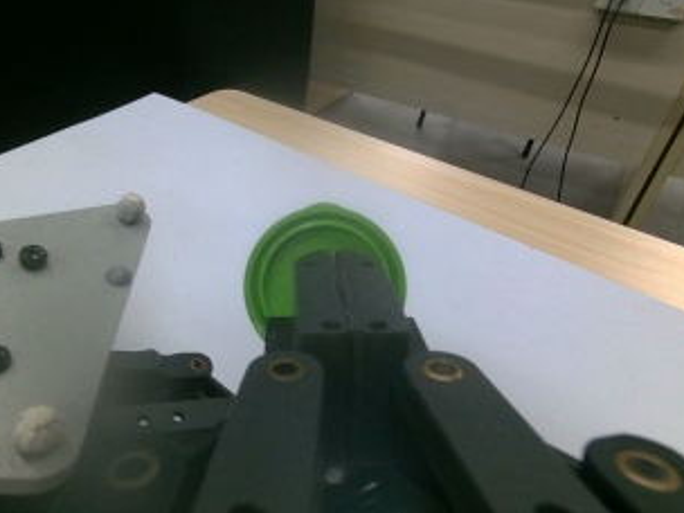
Question: What's the depth of the surface at (x=408, y=329) in this frame? (Unit: centimetres) Number only.
Answer: 8.1

Question: which is deeper the surface at (x=417, y=37) or the surface at (x=676, y=372)
Answer: surface at (x=417, y=37)

Question: Depth order question: does the surface at (x=649, y=401) come after the surface at (x=226, y=68) going away from the camera? (Y/N)
Answer: N.

Question: Would the surface at (x=118, y=111) be more than 80 centimetres from the camera in this shot? (Y/N)
Answer: N.

Question: Say the depth of the surface at (x=79, y=55). (Unit: centimetres) Number only.
Answer: 74.7

Question: Estimate how far the surface at (x=676, y=372) lies from the surface at (x=79, y=55) in the physical scene. (Unit: centimetres) Number only.
Answer: 85.3

Question: Distance of the surface at (x=417, y=37) relative to the surface at (x=649, y=401)? (Unit: centimetres) Number only.
Answer: 134.0

